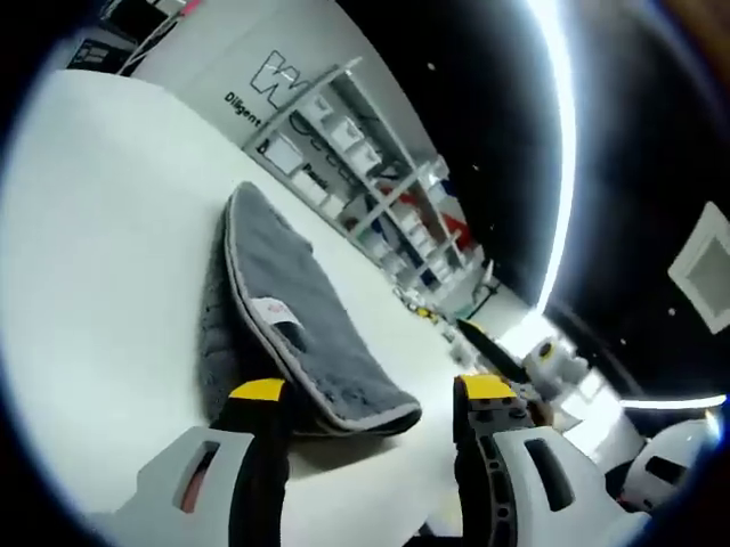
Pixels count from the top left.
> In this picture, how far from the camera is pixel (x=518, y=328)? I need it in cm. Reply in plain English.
Seen from the camera, pixel (x=518, y=328) lies at a depth of 531.6 cm.
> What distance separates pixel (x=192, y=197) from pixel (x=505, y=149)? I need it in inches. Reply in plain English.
Measured point to point, pixel (x=192, y=197) and pixel (x=505, y=149) are 128.2 in apart.
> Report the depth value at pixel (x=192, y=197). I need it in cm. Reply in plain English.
The range from the camera to pixel (x=192, y=197) is 22.6 cm.
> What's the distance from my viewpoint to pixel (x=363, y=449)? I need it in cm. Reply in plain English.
Pixel (x=363, y=449) sits 15.0 cm from the camera.
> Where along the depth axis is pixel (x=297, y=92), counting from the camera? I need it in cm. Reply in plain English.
From the viewpoint of this photo, pixel (x=297, y=92) is 211.1 cm away.
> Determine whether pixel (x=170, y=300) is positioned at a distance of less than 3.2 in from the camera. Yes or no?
No
